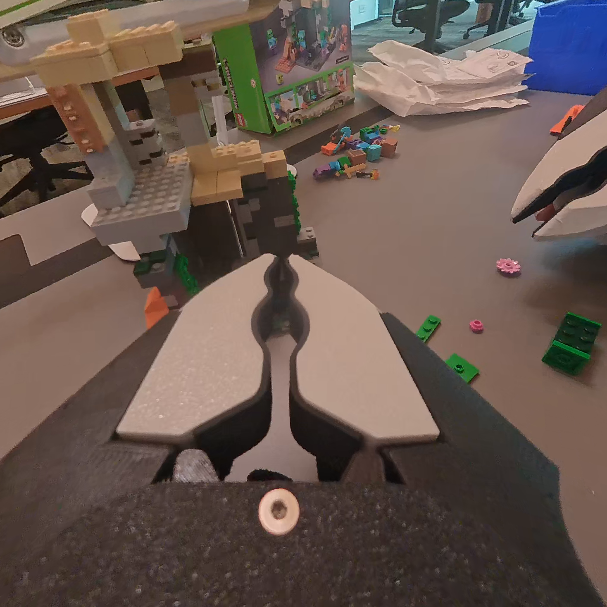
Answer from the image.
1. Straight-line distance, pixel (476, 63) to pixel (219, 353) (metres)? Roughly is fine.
0.63
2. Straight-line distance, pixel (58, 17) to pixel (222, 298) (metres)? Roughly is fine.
0.28
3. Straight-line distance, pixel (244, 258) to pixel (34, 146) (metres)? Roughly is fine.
2.19
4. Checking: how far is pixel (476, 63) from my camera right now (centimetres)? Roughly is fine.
49
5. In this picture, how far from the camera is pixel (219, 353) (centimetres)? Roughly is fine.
8
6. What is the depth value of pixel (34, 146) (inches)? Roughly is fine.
67
